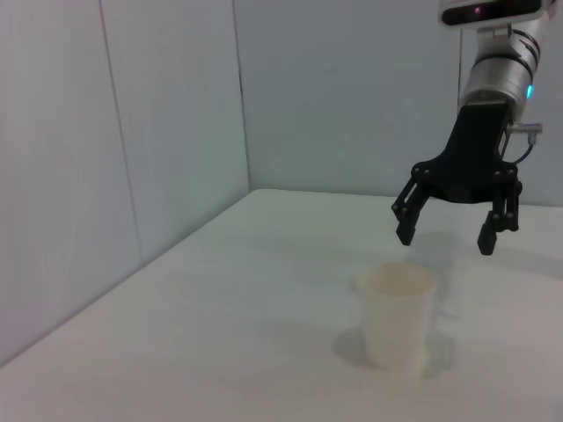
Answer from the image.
Question: At which pixel can you see the paper cup, and how far away, in m?
Answer: (396, 321), 0.468m

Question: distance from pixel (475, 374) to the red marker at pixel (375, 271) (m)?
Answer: I can't see the red marker here.

